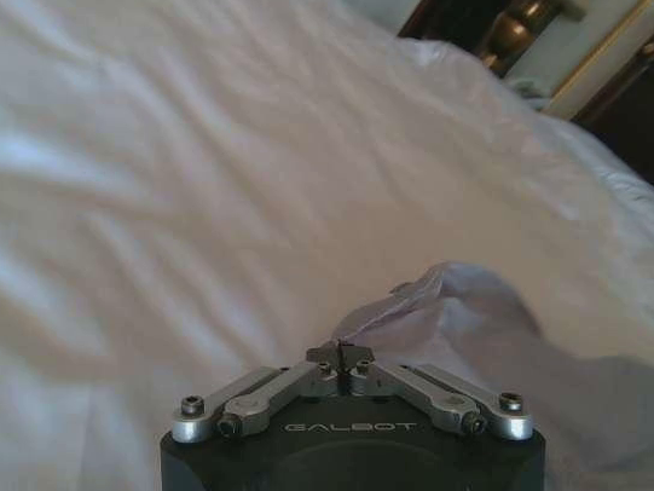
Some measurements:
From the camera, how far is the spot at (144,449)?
Somewhere near 6.9in.
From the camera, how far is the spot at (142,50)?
Somewhere near 14.7in.
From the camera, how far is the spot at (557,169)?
Somewhere near 40.5in.
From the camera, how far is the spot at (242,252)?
Somewhere near 11.5in.
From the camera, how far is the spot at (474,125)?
Somewhere near 41.8in.
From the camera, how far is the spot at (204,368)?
Somewhere near 8.6in.
